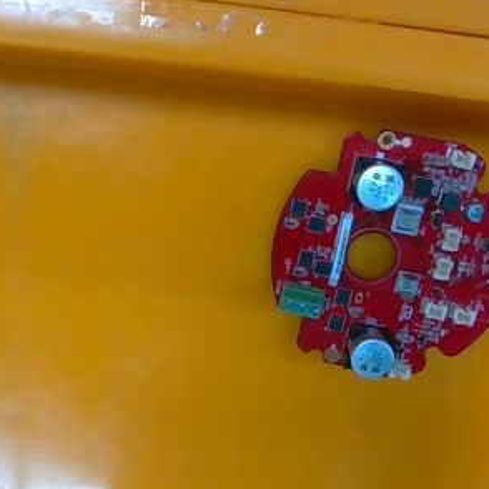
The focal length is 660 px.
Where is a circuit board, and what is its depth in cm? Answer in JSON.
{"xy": [454, 261], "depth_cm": 24.3}
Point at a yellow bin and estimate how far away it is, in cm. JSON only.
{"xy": [69, 128], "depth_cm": 23.2}
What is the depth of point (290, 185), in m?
0.243
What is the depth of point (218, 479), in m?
0.288
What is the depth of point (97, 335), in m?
0.261
